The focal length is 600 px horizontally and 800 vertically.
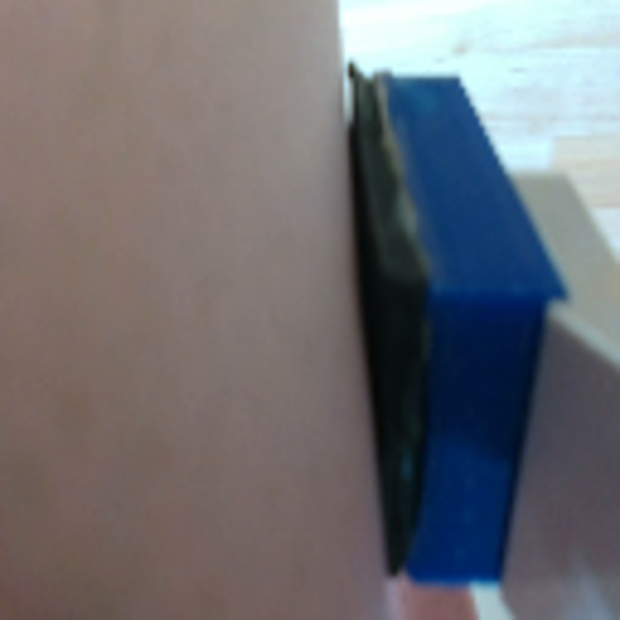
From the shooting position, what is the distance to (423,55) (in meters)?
0.300

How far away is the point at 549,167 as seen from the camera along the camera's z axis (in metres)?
0.328

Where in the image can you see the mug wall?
[171,317]

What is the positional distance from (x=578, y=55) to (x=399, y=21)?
0.296 ft

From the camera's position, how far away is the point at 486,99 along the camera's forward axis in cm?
31.1

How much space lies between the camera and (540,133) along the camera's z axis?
318mm

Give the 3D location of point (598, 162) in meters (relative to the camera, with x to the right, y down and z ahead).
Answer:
(0.156, -0.059, 0.327)

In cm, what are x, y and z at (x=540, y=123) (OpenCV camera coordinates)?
(12.0, -7.3, 31.6)

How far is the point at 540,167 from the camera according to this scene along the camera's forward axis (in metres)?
0.328

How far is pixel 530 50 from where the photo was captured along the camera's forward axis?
11.77 inches

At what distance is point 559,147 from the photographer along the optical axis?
1.058 feet

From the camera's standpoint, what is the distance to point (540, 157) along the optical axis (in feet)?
1.067
